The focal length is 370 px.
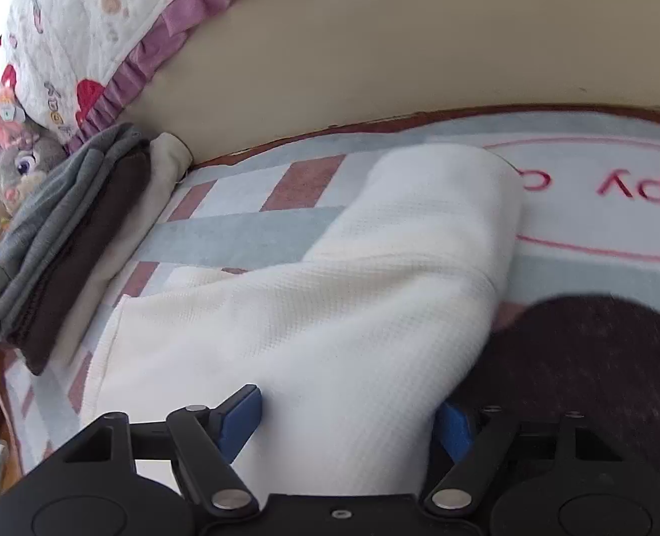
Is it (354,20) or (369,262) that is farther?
(354,20)

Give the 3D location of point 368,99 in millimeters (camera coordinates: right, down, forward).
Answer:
(35, -157, 318)

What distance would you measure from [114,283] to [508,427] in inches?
20.10

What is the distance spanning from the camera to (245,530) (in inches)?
1.88

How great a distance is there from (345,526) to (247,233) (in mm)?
299

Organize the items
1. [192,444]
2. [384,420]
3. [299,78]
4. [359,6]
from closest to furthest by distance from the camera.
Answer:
[192,444] → [384,420] → [359,6] → [299,78]

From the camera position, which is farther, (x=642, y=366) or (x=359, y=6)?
(x=359, y=6)

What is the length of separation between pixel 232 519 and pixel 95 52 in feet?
1.851

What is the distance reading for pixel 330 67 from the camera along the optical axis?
303 millimetres

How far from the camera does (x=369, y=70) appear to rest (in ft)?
0.950

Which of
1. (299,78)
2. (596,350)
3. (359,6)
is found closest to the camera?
(596,350)

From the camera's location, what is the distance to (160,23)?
304 mm

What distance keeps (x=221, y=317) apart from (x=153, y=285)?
0.784 ft

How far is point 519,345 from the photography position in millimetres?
147

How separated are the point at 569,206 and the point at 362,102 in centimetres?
21.7

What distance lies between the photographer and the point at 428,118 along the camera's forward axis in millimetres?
294

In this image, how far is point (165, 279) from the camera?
36.8 cm

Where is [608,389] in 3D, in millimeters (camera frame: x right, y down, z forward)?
(114, 46, 114)

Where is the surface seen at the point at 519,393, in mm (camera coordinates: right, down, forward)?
(80, 51, 135)

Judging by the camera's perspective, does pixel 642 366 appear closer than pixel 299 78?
Yes

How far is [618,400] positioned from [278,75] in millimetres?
371

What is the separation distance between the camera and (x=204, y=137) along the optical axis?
47.7cm

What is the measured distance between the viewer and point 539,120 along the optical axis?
227mm
